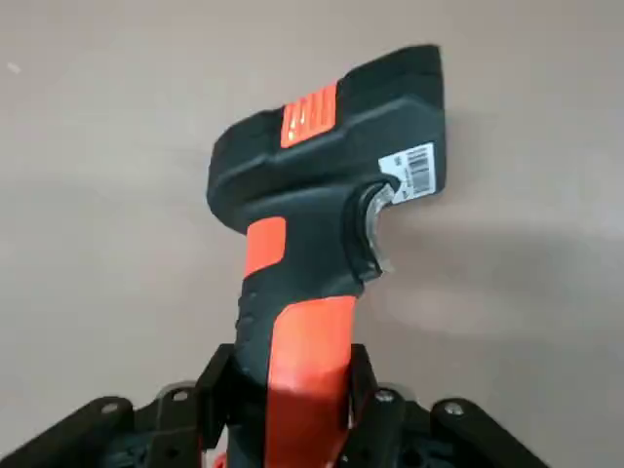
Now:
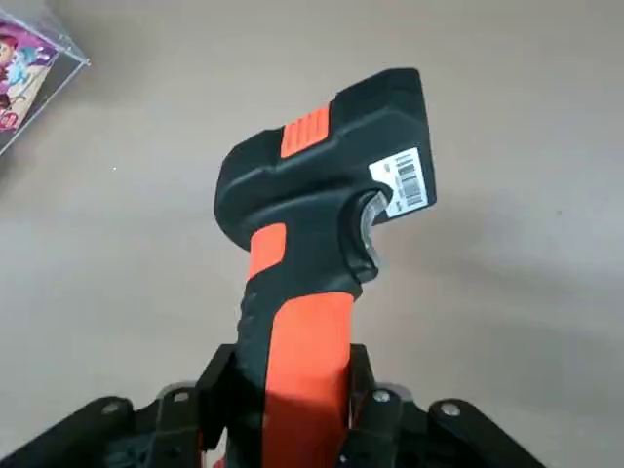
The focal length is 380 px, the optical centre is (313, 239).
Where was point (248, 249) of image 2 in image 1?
moved
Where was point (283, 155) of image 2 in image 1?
moved
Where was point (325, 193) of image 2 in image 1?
moved
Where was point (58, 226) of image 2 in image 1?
out of view
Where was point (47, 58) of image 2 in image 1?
out of view
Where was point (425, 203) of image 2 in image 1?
moved
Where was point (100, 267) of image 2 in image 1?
[8, 275]
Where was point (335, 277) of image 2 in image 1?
moved
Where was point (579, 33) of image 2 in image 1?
out of view
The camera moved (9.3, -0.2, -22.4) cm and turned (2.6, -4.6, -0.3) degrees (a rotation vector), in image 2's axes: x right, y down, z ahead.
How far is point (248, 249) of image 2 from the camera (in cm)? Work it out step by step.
Match in image 1: it moved, so can't triangulate
Estimated depth ≈ 17.1 cm
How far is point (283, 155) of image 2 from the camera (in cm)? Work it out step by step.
Match in image 1: it moved, so can't triangulate
Estimated depth ≈ 13.8 cm
